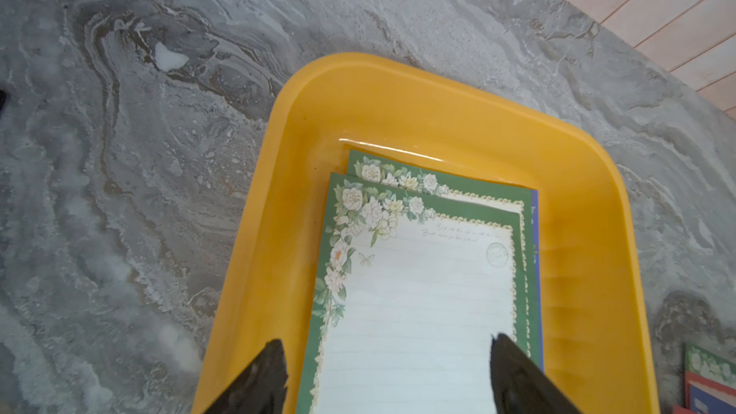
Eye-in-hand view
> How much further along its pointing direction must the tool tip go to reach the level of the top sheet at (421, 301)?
3.2 in in the pointing direction.
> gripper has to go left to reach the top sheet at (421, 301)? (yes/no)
No
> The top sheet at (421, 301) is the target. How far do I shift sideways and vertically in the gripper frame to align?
It's 0.9 in right and 2.7 in down.
